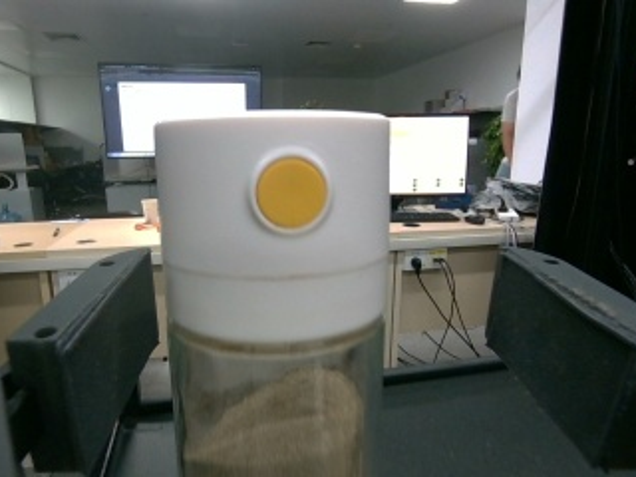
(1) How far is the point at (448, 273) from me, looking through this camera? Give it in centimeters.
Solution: approx. 151.9 centimeters
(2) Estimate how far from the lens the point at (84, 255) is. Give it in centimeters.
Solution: approx. 123.4 centimeters
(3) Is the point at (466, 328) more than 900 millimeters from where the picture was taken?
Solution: yes
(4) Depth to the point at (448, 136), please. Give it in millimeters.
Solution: approx. 1675 millimeters
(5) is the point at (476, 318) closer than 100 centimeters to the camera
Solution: no
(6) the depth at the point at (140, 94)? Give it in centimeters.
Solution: approx. 343.0 centimeters
